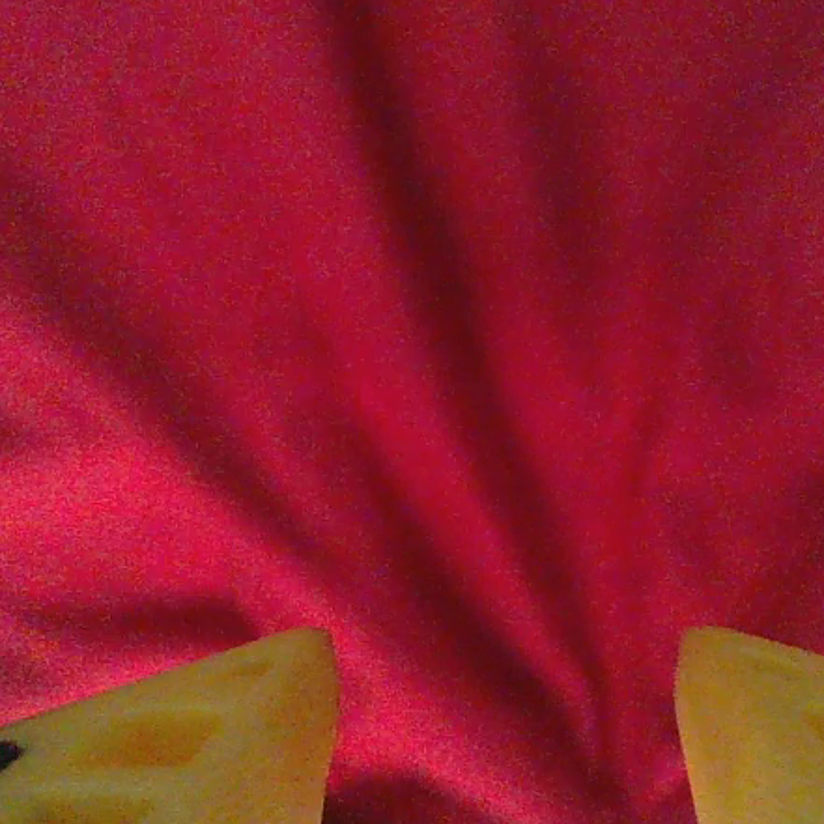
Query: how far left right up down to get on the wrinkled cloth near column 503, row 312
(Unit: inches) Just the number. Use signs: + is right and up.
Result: 0.0, 0.6
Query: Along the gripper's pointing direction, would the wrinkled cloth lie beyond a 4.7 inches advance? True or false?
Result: false
